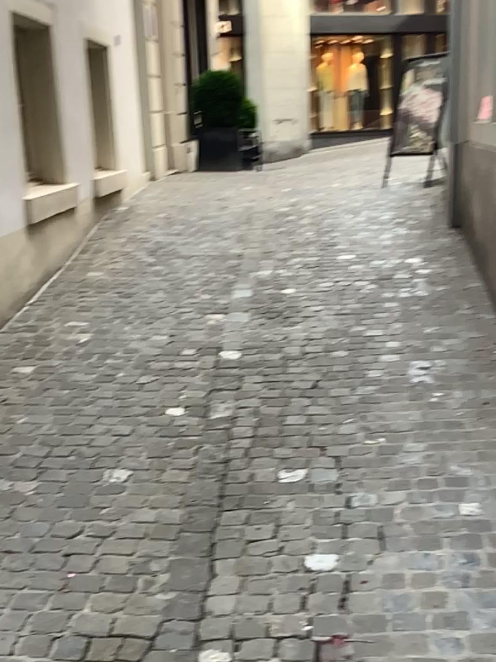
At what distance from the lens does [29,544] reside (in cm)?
320

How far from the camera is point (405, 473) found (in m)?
3.55

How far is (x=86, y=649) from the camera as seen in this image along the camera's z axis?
8.73 ft

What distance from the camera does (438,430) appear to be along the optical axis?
3902mm

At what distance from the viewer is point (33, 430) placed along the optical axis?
415 centimetres

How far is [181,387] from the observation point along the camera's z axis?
4.59m

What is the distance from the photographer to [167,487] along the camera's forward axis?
3.58 metres

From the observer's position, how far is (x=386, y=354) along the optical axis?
4869 mm

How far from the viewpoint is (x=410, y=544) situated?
3.05 meters
